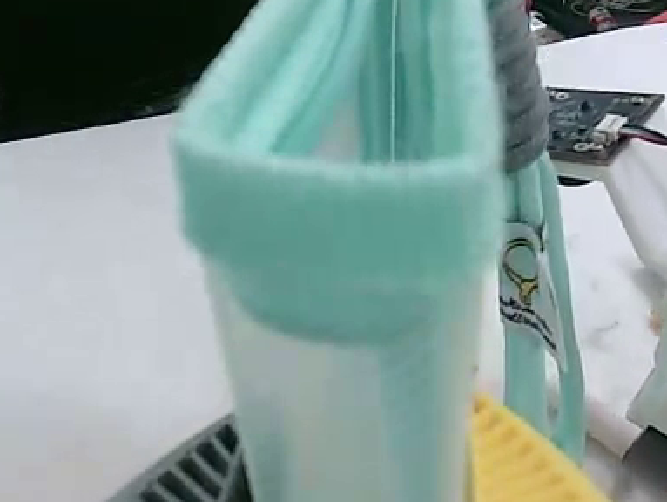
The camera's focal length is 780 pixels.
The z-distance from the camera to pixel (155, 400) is 335 millimeters.
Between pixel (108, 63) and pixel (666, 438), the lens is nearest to pixel (666, 438).
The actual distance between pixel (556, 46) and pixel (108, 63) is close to 420 millimeters.
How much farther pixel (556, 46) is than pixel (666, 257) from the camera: 363 millimeters.
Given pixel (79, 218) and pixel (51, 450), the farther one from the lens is pixel (79, 218).
